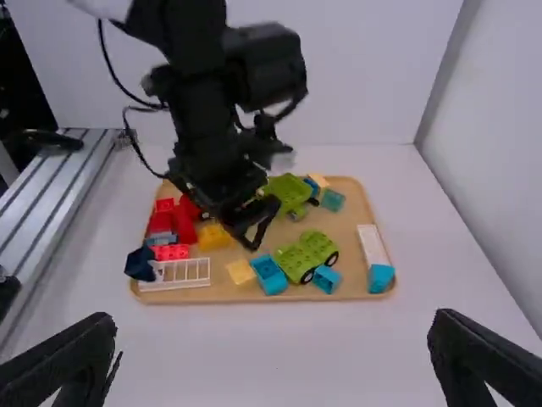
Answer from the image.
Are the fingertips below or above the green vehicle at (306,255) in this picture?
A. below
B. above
A. below
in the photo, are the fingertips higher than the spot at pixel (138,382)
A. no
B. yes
B. yes
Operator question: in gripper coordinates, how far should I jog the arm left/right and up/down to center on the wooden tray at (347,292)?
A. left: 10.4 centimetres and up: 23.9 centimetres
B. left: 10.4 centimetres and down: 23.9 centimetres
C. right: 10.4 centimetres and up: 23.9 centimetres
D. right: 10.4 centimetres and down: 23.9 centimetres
D. right: 10.4 centimetres and down: 23.9 centimetres
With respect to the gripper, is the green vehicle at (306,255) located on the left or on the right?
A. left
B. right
B. right
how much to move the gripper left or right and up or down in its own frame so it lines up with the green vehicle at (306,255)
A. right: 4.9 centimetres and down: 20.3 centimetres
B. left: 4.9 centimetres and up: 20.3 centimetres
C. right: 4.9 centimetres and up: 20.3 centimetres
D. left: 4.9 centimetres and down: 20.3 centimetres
A. right: 4.9 centimetres and down: 20.3 centimetres
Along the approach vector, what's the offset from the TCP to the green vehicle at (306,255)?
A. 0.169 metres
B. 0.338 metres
B. 0.338 metres
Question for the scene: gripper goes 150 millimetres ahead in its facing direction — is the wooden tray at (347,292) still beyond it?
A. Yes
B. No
A. Yes
